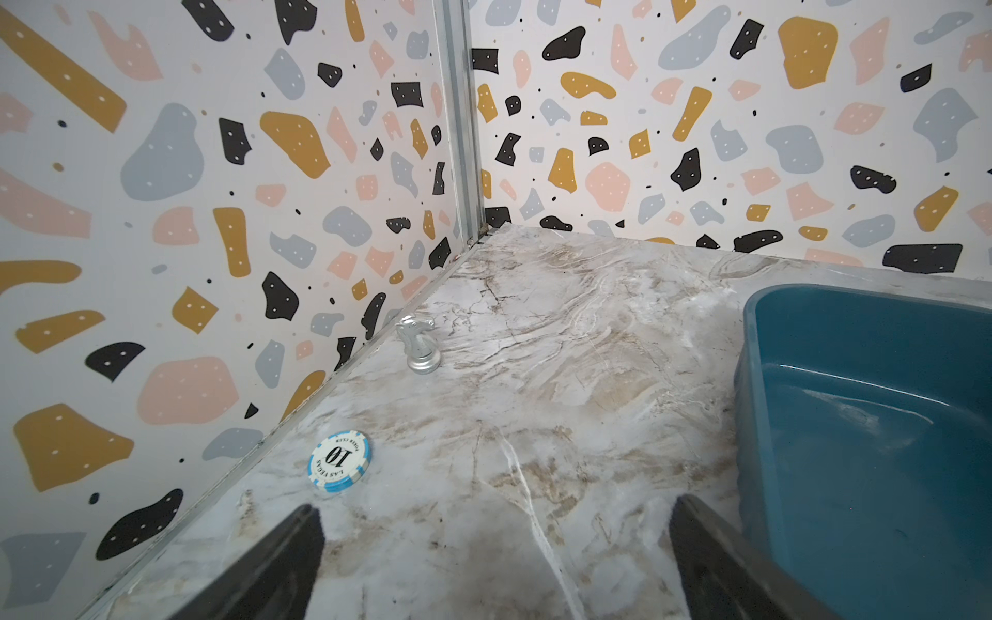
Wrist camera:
Operator: Q: lateral offset of the teal box at [870, 429] from the end effector's fingertips. (in centimetres) Roughly is fine. Answer in JSON. Positive means right.
Robot: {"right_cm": 24}
Operator: camera to the poker chip at [339, 462] distance pls
(in centimetres) Roughly is fine. Answer in JSON.
Robot: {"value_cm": 23}
Operator: Determine whether the gripper is lined up with the chess knight at [417, 344] to a tolerance of 3 centimetres. Answer in JSON.
Robot: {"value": false}
Operator: How far in front of the end effector tip, along its axis, is the teal box at [870, 429]? (in centimetres) Roughly is fine. Answer in JSON.
Robot: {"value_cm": 10}
Operator: How far sideways must you move the gripper to be aligned with the poker chip at [339, 462]? (in centimetres) Roughly is fine. Answer in JSON. Count right as positive.
Robot: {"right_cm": -10}
